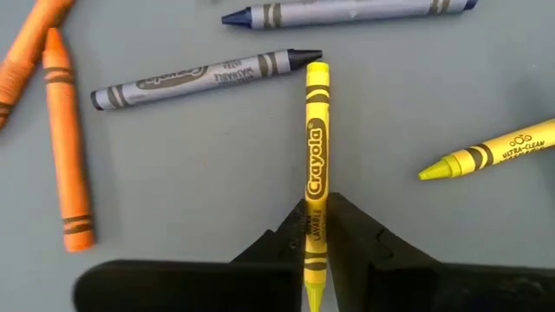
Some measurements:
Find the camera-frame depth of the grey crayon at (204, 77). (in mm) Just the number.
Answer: 100
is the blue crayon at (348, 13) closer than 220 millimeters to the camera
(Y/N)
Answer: Y
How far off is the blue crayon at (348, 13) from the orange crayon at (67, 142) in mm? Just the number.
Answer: 114
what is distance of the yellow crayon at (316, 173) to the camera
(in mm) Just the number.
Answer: 93
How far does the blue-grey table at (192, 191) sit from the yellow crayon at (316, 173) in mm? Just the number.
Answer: 47
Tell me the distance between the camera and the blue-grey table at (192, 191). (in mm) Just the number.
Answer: 106
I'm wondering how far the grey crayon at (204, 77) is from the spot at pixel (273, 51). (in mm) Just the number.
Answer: 26
